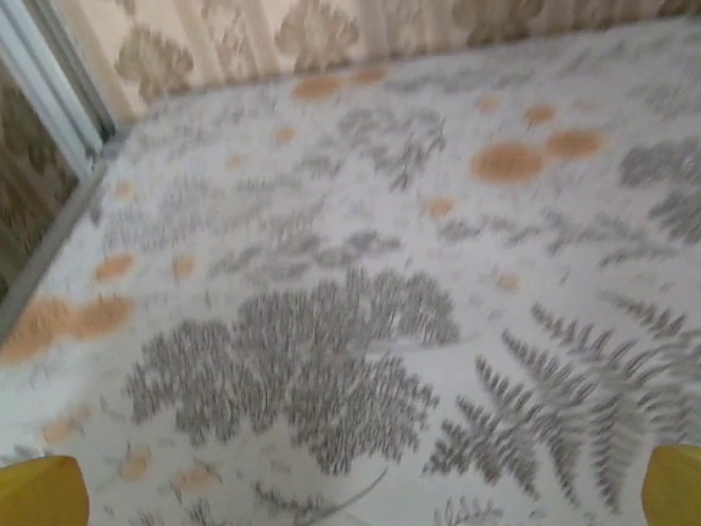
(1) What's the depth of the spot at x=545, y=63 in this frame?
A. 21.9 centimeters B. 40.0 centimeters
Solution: B
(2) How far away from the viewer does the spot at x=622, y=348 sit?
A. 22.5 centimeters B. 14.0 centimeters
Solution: A
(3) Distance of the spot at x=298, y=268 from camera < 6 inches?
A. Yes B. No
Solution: B
